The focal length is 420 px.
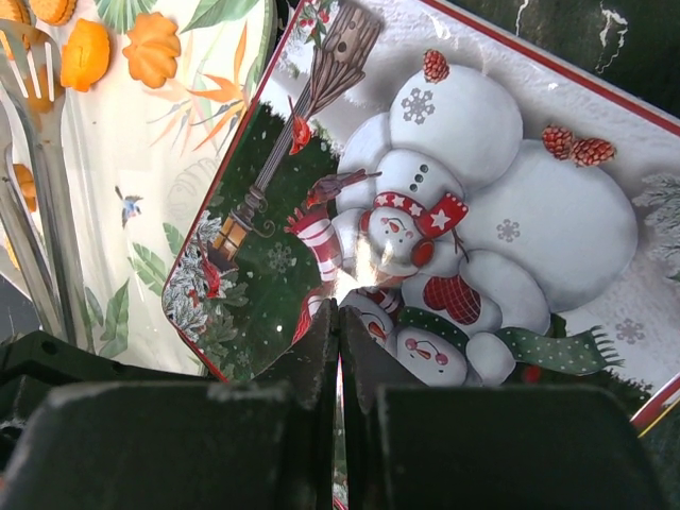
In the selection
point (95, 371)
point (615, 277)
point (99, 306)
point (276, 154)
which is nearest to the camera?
point (615, 277)

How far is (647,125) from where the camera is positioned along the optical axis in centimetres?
10.1

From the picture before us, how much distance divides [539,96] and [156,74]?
0.762ft

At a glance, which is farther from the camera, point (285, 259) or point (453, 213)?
point (285, 259)

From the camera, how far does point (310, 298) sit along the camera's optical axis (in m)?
0.16

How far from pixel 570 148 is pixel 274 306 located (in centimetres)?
11.6

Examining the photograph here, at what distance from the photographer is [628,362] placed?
0.344 feet

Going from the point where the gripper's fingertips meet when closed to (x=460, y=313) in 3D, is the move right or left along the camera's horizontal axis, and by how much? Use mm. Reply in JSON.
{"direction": "right", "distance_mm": 38}

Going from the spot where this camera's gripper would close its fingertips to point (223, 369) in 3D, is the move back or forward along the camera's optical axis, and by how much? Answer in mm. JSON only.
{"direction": "forward", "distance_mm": 31}

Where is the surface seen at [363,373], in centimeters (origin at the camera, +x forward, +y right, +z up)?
(8.3, 0.4, -2.3)

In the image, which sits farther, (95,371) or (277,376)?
(95,371)

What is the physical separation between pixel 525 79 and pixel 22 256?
392 mm

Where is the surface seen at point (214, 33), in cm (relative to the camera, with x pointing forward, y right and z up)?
(23.6, -7.5, 12.9)

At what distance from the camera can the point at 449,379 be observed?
131 millimetres

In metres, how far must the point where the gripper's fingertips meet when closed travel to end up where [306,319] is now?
0.02

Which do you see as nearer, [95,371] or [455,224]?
[455,224]

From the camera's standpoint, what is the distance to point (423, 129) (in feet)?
0.42

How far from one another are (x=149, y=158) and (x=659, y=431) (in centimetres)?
31.3

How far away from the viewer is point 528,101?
113mm

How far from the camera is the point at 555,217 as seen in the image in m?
0.11

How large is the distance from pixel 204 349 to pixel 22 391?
0.07 m

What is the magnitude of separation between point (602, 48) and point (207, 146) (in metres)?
0.20

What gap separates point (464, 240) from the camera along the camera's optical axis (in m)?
0.13

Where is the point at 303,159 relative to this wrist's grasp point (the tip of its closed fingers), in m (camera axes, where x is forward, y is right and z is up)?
(0.004, -0.013, 0.056)

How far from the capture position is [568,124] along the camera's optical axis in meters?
0.11

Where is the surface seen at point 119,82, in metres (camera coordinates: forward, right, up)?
(0.281, -0.153, 0.121)

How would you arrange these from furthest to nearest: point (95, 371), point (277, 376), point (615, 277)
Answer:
point (95, 371) > point (615, 277) > point (277, 376)
